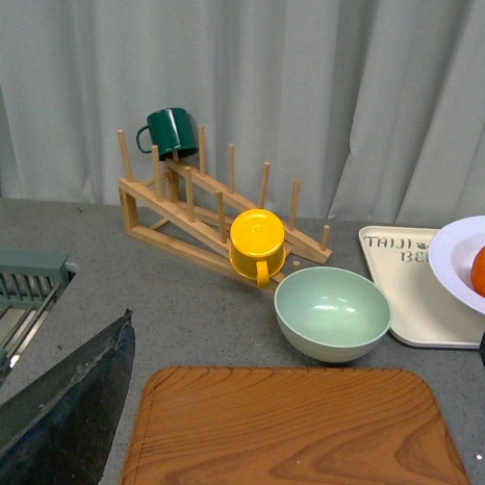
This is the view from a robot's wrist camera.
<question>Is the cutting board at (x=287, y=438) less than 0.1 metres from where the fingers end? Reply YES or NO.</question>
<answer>NO.</answer>
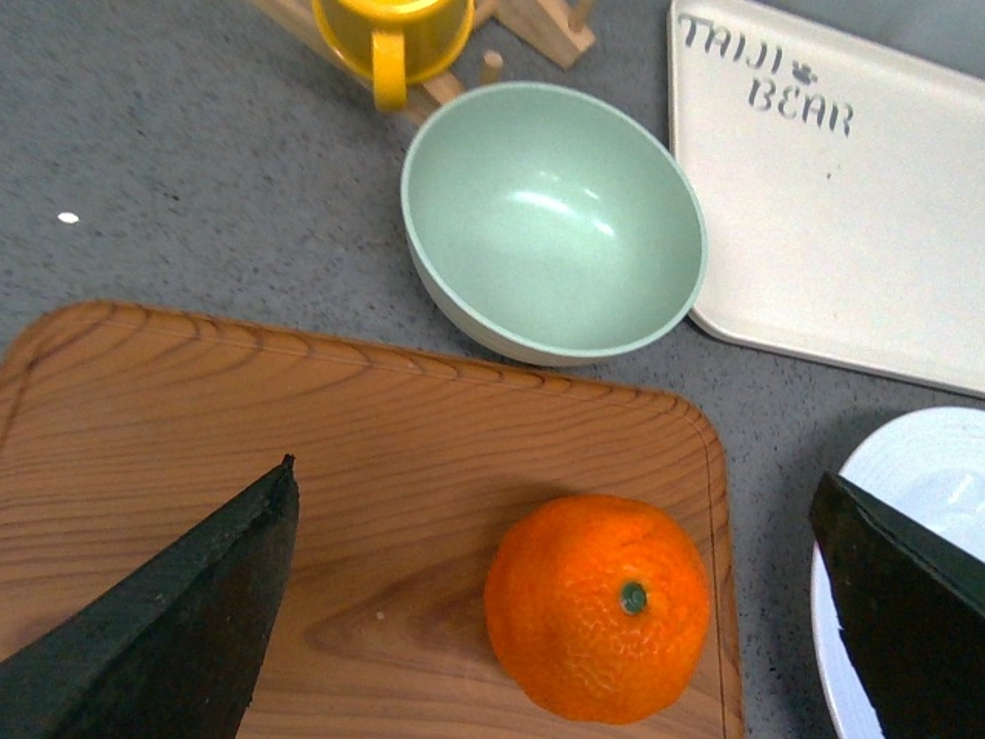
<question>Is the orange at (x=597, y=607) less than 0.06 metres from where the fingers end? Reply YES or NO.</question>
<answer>NO.</answer>
